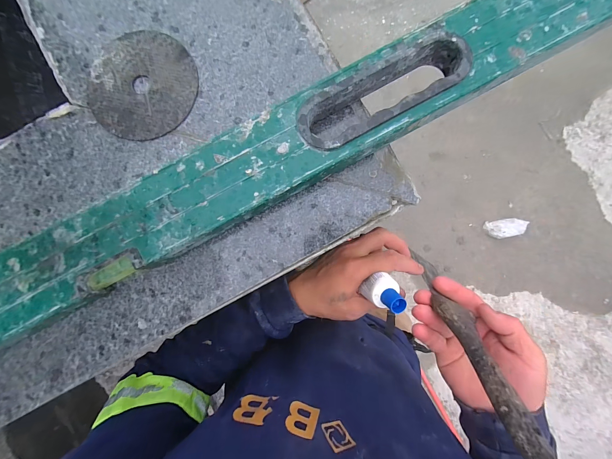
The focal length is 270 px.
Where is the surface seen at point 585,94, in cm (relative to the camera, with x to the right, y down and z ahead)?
(135.9, -65.6, 129.4)

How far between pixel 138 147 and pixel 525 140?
1688 mm

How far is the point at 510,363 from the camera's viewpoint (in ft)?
0.784

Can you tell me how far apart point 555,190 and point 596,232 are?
0.272 m

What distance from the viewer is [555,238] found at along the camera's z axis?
1.295m

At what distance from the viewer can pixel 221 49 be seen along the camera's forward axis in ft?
0.707

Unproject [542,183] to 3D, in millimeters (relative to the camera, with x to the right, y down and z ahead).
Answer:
(1171, -229, 1317)

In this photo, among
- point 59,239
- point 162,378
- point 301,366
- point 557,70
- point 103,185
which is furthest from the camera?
point 557,70

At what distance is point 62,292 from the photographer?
184 mm

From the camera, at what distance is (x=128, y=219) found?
18.7cm

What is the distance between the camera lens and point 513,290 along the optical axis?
128.4 cm

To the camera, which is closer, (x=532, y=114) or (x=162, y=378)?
(x=162, y=378)

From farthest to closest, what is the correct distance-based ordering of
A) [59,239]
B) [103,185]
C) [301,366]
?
1. [301,366]
2. [103,185]
3. [59,239]

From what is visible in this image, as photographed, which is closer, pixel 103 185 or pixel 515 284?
pixel 103 185

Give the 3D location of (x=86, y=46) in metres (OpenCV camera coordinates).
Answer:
(-0.182, -0.152, 0.220)

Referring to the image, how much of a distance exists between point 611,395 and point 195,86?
1.968 meters

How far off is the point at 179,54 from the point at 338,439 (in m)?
0.328

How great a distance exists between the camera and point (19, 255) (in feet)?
0.616

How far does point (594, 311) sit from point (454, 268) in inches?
25.67

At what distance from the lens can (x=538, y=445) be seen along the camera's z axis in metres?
0.162

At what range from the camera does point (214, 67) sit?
21.5 centimetres

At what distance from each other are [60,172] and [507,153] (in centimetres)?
166.1

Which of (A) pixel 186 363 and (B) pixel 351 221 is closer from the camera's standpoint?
(B) pixel 351 221
